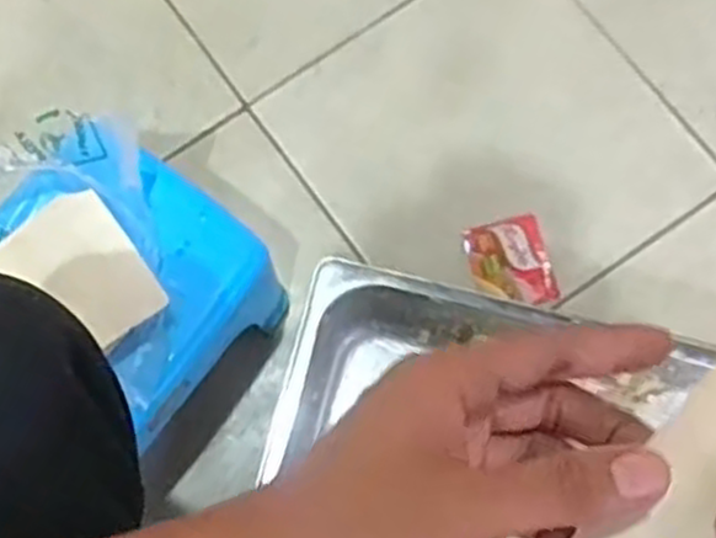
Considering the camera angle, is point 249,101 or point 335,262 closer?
point 335,262

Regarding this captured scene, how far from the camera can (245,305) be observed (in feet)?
2.15

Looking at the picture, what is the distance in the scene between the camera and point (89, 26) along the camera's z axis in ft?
2.76

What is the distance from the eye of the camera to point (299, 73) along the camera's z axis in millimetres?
843

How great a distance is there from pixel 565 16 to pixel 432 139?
0.17 metres

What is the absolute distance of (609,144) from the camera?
828 millimetres

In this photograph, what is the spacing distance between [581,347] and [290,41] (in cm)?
60.3

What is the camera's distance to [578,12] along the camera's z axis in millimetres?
866

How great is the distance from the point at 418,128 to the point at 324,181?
98 mm

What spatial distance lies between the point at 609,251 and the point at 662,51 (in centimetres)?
19.7

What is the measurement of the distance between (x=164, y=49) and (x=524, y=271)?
382 millimetres

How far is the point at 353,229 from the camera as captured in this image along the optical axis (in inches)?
31.18

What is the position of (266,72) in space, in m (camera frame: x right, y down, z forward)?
(-0.086, -0.179, 0.841)

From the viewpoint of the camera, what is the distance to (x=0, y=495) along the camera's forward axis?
378 mm

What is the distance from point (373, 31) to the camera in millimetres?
858

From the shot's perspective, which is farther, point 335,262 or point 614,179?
point 614,179

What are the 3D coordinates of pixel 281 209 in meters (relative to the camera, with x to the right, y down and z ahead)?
(-0.068, -0.051, 0.794)

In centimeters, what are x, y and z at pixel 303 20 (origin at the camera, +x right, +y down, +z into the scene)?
(-5.3, -22.9, 86.2)

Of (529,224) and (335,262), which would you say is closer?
(335,262)

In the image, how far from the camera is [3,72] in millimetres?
817

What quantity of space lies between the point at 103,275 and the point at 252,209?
23.2cm
